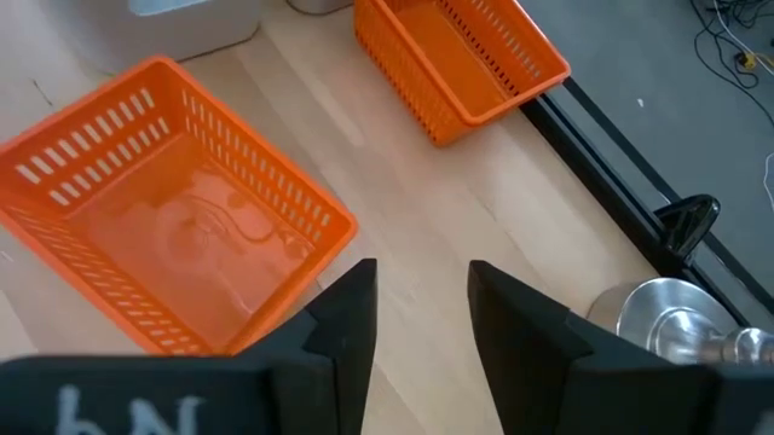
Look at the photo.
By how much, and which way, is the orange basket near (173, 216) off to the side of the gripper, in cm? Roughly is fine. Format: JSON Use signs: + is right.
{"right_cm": -15}
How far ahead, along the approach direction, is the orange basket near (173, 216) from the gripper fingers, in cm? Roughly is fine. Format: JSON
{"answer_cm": 14}
